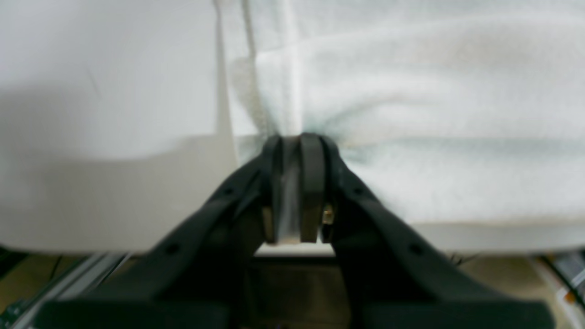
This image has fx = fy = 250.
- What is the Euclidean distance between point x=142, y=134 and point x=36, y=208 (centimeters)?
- Straight line: 11.5 centimeters.
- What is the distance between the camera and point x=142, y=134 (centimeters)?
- Estimated at 13.3 centimeters.
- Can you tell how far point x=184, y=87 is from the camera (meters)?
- Roughly 0.120 meters.
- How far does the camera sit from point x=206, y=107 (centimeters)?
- Maybe 12.2 centimeters.
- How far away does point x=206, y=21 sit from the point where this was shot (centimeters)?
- I'd say 10.8 centimeters.
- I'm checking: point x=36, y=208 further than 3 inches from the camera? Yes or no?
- Yes
